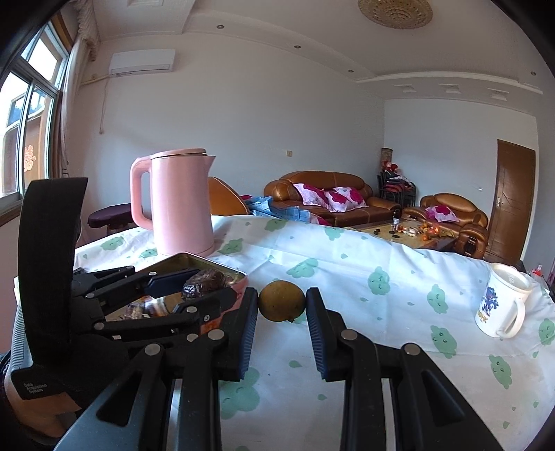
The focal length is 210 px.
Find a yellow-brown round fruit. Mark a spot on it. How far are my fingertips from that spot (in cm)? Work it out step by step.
Where the fingertips would meet: pixel (281, 297), depth ≈ 12.9 cm
Yellow-brown round fruit: pixel (280, 299), depth ≈ 11.3 cm
Forward = object depth - fingertip depth = 11.3 - 12.9 = -1.6 cm
Right of the fingertips ≈ -0.1 cm
Down from the fingertips ≈ -0.3 cm
Distance = √(forward² + right² + down²) = √((-1.6)² + (-0.1)² + (-0.3)²) = 1.6 cm
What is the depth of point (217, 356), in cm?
6.7
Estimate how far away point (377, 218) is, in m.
2.794
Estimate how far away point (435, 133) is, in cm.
294.7
